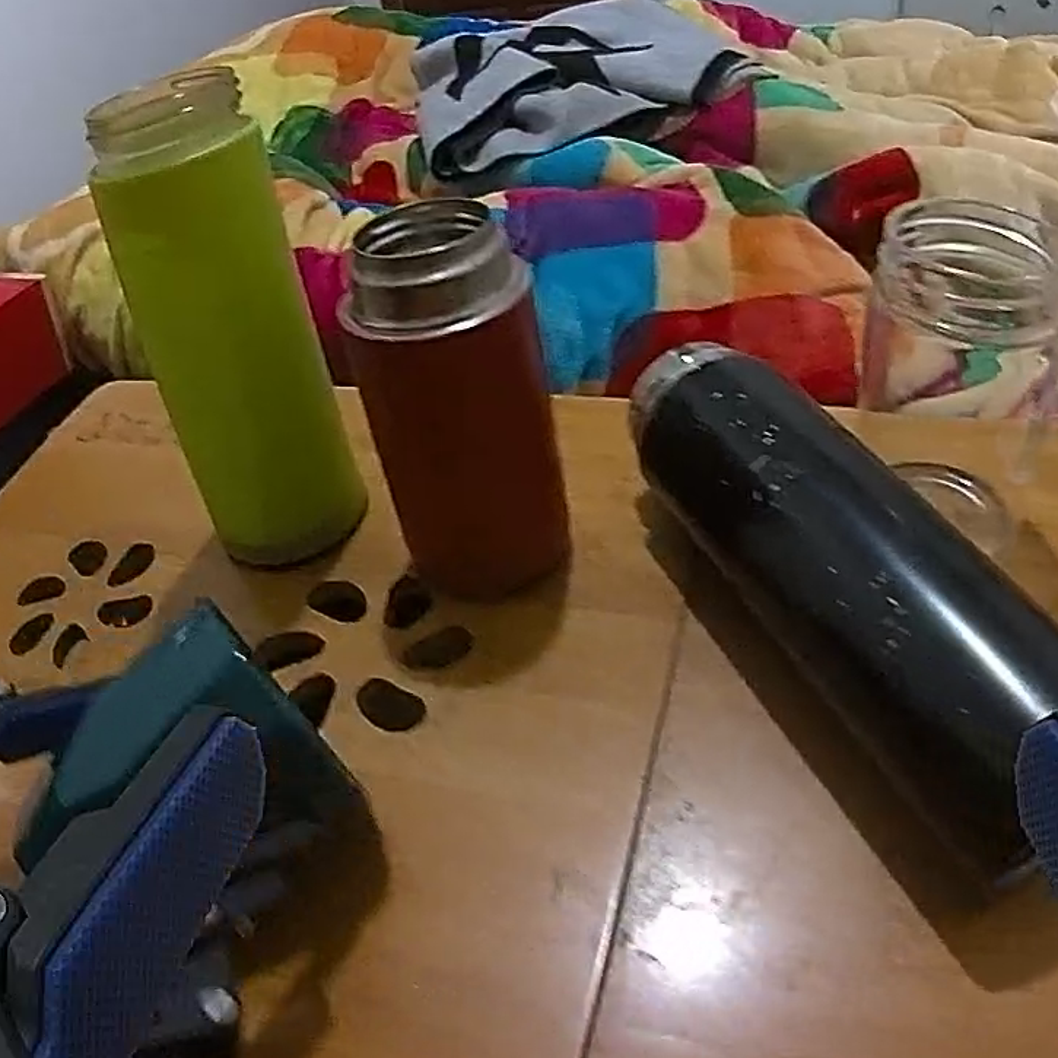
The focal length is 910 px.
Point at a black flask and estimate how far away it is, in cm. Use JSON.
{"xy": [873, 607], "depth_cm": 22.1}
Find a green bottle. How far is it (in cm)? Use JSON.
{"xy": [221, 362], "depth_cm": 27.2}
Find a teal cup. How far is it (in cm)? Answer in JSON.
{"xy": [142, 709], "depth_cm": 18.1}
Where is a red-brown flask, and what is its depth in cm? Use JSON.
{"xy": [454, 406], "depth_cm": 25.6}
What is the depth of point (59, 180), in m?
1.47
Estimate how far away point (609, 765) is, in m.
0.25
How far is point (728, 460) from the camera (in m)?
0.27
